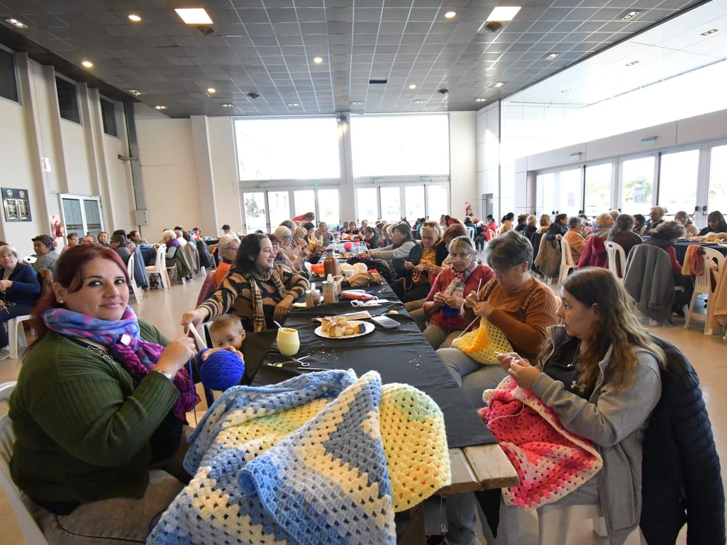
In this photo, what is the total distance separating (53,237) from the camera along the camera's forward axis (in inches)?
365

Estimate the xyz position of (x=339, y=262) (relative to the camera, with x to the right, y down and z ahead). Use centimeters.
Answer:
(-26, -11, 471)

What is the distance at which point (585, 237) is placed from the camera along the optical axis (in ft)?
23.9

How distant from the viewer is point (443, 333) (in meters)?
2.70

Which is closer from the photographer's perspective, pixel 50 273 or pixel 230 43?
pixel 50 273

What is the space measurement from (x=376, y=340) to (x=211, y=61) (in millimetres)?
8745

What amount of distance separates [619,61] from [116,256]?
10505mm

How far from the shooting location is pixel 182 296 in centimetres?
724

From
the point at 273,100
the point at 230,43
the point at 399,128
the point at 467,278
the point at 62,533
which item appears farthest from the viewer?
the point at 399,128

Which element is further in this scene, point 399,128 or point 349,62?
point 399,128

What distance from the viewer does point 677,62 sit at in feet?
27.9

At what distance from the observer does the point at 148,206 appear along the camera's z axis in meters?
13.5

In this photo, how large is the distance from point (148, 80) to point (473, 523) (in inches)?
443

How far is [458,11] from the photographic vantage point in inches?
259

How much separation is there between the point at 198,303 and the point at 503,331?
2.05m

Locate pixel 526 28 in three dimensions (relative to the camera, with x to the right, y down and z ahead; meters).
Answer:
(2.86, -4.27, 7.23)

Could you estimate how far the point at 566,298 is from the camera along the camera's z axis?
1386 mm

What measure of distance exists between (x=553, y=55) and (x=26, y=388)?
33.5 ft

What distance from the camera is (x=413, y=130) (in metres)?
14.2

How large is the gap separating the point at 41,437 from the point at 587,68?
11.1m

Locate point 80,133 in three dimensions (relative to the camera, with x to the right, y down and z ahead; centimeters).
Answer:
(-700, -346, 1072)

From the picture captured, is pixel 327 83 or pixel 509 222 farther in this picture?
pixel 327 83

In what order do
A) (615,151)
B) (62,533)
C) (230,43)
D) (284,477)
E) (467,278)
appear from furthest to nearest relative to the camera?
(615,151) → (230,43) → (467,278) → (62,533) → (284,477)
